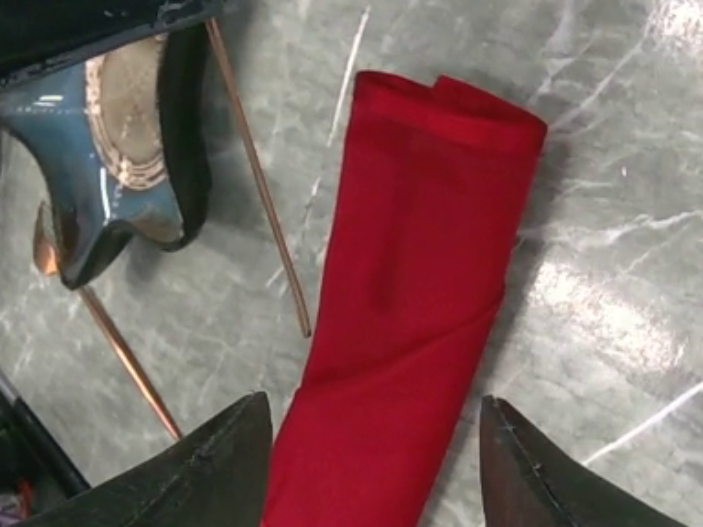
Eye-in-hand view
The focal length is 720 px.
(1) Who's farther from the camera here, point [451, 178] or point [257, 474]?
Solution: Point [451, 178].
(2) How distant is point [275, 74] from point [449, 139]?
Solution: 5.1 inches.
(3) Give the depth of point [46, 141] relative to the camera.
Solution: 18.0 inches.
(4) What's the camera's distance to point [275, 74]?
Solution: 14.0 inches.
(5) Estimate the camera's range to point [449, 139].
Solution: 10.1 inches.
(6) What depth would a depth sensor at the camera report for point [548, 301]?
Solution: 10.4 inches.
